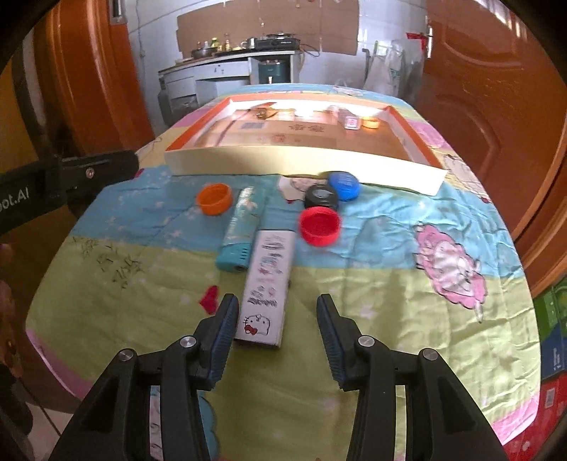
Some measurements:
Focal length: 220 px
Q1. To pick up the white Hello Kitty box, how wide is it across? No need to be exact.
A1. ~25 mm

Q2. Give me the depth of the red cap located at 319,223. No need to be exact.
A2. ~159 mm

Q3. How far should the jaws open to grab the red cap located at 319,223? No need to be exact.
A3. ~30 mm

